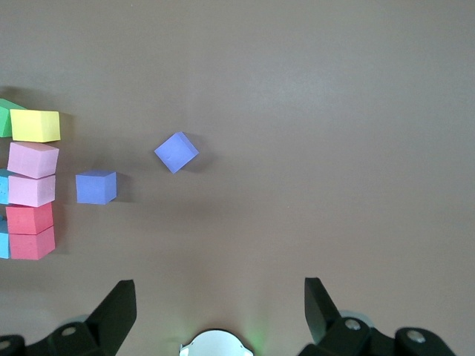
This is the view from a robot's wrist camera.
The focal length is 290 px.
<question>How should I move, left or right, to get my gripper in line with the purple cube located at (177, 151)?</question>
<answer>Left for the purple cube located at (177, 151).</answer>
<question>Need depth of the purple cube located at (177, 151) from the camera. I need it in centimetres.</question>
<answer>Estimated at 57.7cm.</answer>
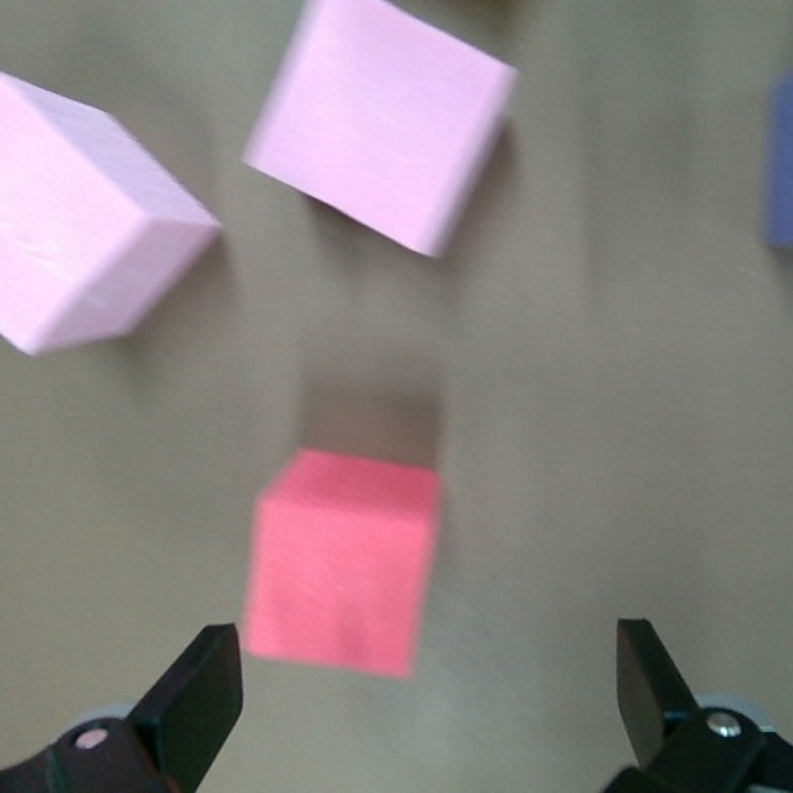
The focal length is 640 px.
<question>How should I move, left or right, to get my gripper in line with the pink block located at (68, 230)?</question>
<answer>Left for the pink block located at (68, 230).</answer>
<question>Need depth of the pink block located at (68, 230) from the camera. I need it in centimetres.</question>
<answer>Estimated at 19.9cm.</answer>
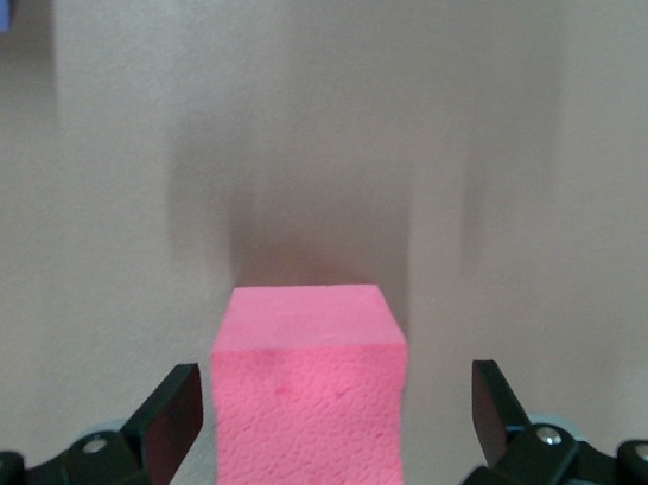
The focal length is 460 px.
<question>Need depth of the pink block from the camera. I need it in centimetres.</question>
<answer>Estimated at 13.5cm.</answer>
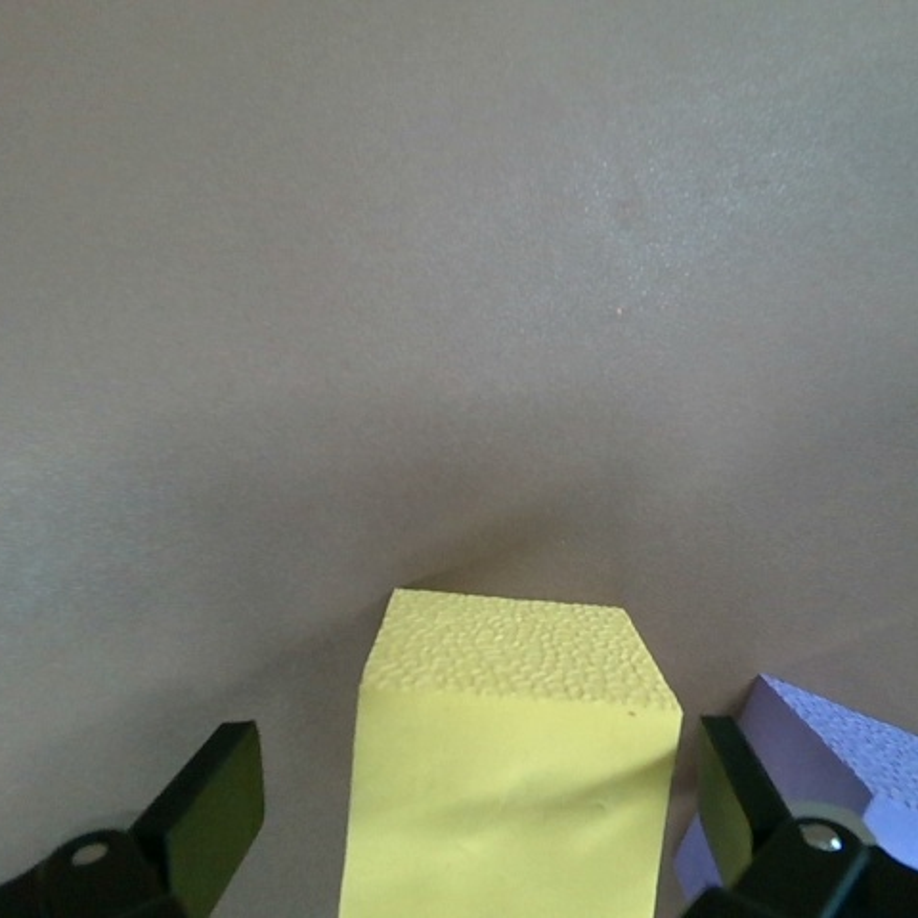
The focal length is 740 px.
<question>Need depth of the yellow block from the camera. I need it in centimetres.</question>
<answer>Estimated at 13.8cm.</answer>
